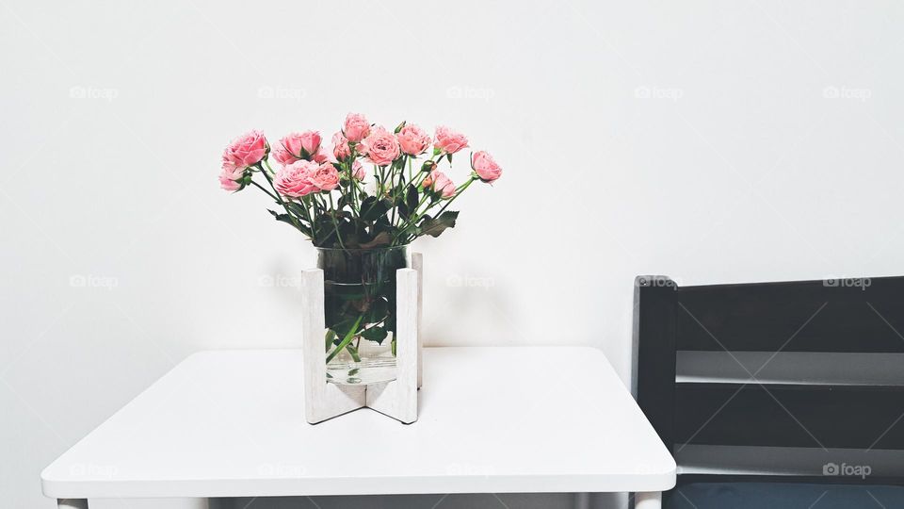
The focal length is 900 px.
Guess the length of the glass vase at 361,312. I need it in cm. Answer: I'd guess 15 centimetres.
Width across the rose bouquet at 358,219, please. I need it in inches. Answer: I'd say 12 inches.
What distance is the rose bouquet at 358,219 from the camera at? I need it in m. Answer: The camera is 0.98 metres from the rose bouquet at 358,219.
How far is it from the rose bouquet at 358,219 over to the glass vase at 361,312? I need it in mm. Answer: Estimated: 101 millimetres.
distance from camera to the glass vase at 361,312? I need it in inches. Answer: About 38 inches.
